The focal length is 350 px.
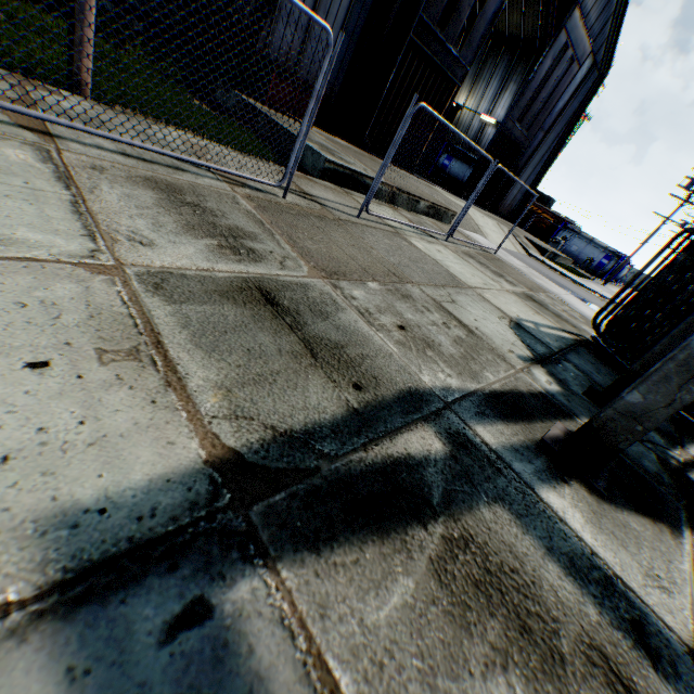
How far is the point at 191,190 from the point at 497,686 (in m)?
4.84

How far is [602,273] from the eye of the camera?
3541 centimetres

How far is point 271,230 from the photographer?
13.9 feet

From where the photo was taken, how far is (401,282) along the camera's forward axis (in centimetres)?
498

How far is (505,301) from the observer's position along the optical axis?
7.11 metres

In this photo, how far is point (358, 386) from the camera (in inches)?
101

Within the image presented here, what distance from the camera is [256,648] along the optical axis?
3.81 ft

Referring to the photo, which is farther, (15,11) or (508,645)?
(15,11)

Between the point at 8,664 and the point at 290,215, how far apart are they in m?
4.98

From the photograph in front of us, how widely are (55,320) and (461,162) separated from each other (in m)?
34.0

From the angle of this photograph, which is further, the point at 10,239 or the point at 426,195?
the point at 426,195

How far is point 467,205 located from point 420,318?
6380 millimetres

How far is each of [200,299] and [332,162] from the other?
22.9ft

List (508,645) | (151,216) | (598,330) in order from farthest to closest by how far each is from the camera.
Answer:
(598,330) > (151,216) > (508,645)

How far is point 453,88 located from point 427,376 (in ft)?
63.5

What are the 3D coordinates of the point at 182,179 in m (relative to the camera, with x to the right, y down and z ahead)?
(-2.00, -2.04, 4.22)

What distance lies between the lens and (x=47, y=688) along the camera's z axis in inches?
35.9

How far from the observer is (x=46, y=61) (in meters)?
5.50

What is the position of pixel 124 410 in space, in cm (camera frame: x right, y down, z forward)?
(-103, 29, 160)

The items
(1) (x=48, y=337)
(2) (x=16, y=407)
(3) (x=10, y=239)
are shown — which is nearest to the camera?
(2) (x=16, y=407)

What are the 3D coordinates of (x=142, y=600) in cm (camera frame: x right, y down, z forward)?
(-66, 82, 113)

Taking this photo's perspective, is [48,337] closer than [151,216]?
Yes

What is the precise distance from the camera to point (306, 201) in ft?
20.1
